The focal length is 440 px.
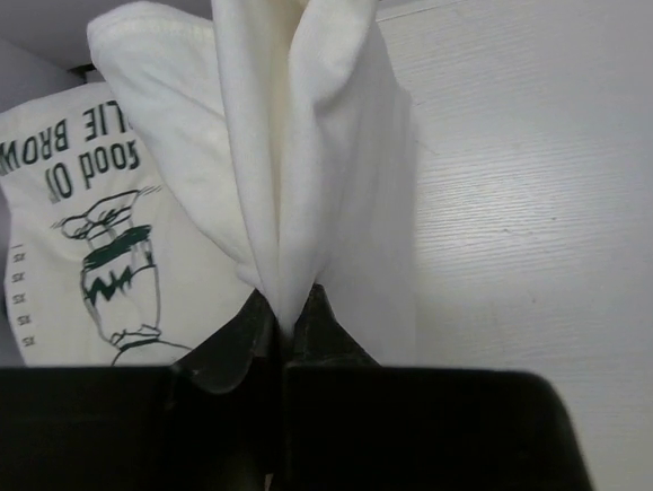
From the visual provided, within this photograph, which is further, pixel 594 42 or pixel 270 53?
pixel 594 42

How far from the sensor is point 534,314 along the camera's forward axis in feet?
1.19

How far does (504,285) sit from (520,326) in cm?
3.6

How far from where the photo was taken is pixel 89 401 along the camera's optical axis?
0.105 ft

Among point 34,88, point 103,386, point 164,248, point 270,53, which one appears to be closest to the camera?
point 103,386

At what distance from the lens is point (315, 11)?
12.4 cm

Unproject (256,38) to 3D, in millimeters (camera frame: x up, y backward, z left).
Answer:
(57, -120, 19)

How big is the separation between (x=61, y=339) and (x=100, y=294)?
50 mm

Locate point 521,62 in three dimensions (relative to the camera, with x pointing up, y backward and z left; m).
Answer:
(0.152, -0.371, -0.162)

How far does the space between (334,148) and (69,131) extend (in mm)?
315

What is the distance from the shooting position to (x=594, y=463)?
13.68 inches

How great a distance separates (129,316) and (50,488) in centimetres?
34.4

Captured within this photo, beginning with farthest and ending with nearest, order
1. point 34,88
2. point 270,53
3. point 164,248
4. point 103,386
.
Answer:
point 34,88, point 164,248, point 270,53, point 103,386

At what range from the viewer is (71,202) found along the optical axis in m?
0.36

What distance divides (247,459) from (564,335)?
1.160 feet

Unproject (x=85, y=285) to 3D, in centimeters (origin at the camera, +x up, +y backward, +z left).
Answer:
(-3.3, -35.5, 19.9)

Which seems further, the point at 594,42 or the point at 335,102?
the point at 594,42

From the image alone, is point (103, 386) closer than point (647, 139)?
Yes

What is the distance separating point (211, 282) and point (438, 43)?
0.28 meters

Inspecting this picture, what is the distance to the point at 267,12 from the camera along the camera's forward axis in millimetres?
121

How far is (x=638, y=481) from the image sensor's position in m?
0.34

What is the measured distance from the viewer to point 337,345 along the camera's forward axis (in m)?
0.09

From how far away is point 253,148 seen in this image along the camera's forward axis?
0.412ft
